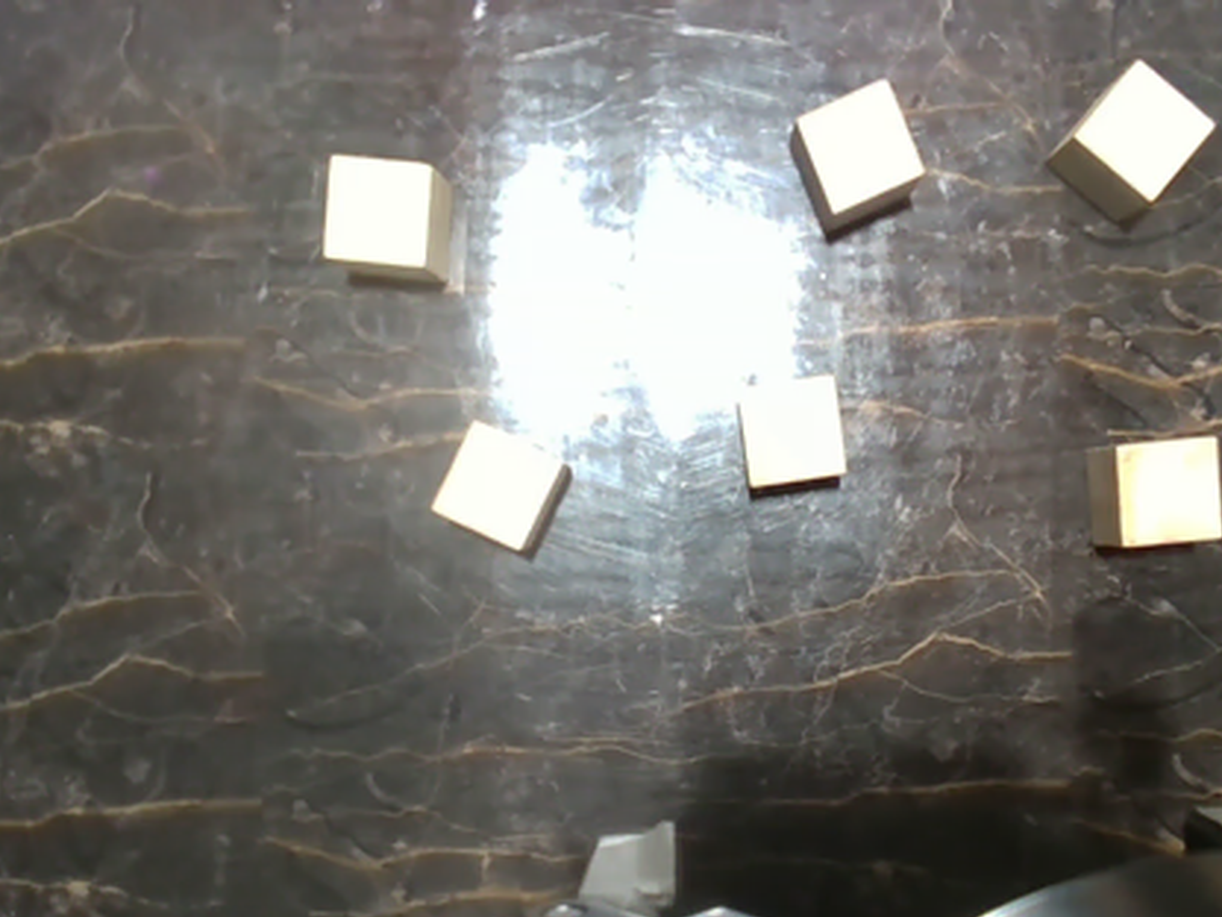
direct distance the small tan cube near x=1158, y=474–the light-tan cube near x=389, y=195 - 9.5 in
